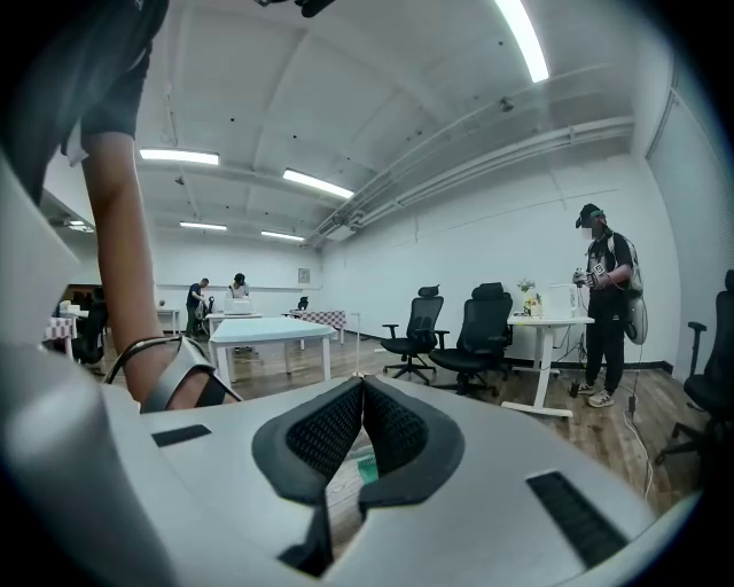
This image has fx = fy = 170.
Question: Tell me: the point at x=290, y=352 or the point at x=358, y=182, which is nearer the camera? Answer in JSON.
Answer: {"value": "point at x=290, y=352"}

Question: Relative to the camera, is the point at x=462, y=140 nearer than the point at x=427, y=165? Answer in JSON.
Answer: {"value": true}

Question: Give me the depth of the point at x=346, y=313. Give it in metres. No need to be exact. Answer in JSON.
Answer: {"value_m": 5.0}

Question: Let me know the depth of the point at x=423, y=170. Give it in metres. No need to be exact. Answer in JSON.
Answer: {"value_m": 2.8}

Question: Where along the depth axis is the point at x=360, y=273, counting from the camera? Give it in metres. No need to be exact. Answer in JSON.
Answer: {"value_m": 4.6}

Question: How far apart are the point at x=360, y=273 and the point at x=423, y=170 in real space, point to point? Give it in metres. No need to be exact. Answer in JSON.
Answer: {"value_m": 2.8}

